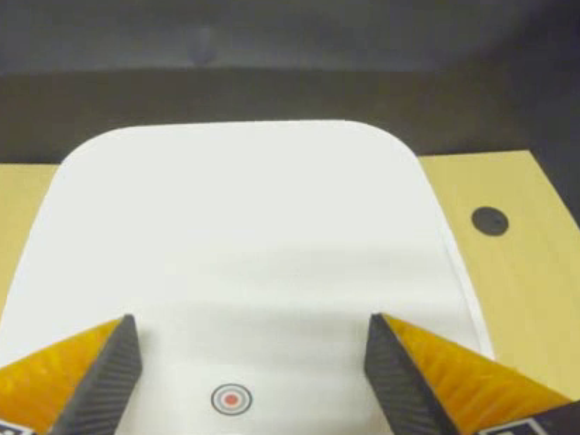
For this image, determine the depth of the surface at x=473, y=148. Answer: roughly 0.630 meters
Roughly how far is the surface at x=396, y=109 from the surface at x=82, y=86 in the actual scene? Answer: roughly 0.406 meters
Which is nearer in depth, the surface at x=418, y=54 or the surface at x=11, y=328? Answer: the surface at x=11, y=328
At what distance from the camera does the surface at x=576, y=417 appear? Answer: roughly 0.076 meters
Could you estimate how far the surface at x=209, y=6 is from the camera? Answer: roughly 0.443 meters
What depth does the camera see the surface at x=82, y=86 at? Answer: roughly 0.508 meters
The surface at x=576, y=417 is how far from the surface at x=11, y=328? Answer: roughly 0.202 meters
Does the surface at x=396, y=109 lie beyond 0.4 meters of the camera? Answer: yes
